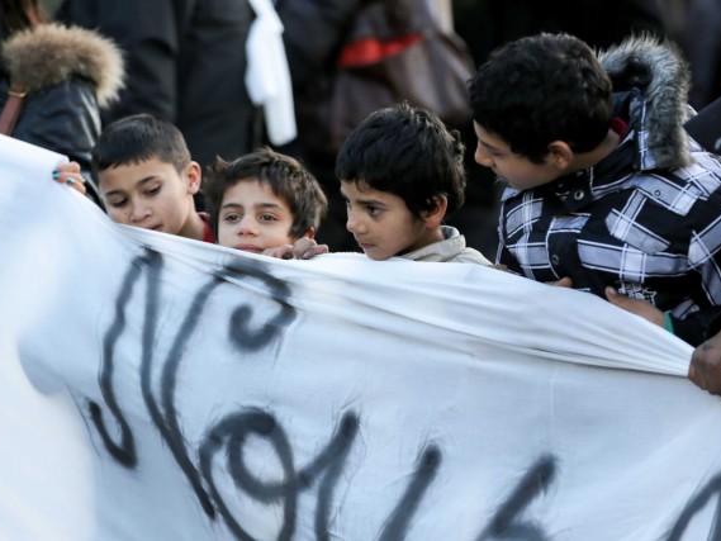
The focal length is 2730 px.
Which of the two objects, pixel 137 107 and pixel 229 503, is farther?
pixel 137 107

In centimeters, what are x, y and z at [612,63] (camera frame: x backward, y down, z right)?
(-598, -45, 55)

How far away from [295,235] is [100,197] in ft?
1.90

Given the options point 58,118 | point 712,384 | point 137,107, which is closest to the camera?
point 712,384

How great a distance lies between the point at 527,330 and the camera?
560cm

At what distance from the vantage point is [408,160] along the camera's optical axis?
599 cm

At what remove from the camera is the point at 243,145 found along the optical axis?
30.7 feet

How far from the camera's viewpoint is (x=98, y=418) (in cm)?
637

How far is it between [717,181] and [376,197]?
826 mm

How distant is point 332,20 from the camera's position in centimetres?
962

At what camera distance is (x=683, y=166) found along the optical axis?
5578 millimetres

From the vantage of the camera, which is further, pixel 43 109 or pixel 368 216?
pixel 43 109

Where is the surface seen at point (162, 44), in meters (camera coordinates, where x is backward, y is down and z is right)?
(-8.96, -0.74, -0.65)

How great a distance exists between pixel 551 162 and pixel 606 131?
0.13m

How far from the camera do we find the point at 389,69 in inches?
384

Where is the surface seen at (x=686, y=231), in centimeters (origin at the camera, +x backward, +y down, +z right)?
(-551, -8, 66)

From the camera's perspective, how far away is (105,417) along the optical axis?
6.34m

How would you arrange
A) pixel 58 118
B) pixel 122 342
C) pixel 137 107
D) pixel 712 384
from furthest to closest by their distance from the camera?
pixel 137 107 → pixel 58 118 → pixel 122 342 → pixel 712 384

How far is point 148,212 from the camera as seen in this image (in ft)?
22.5

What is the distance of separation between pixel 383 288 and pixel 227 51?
345 cm

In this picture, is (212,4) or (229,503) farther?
(212,4)

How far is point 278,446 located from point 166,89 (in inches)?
129

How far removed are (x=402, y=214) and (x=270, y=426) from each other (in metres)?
0.55
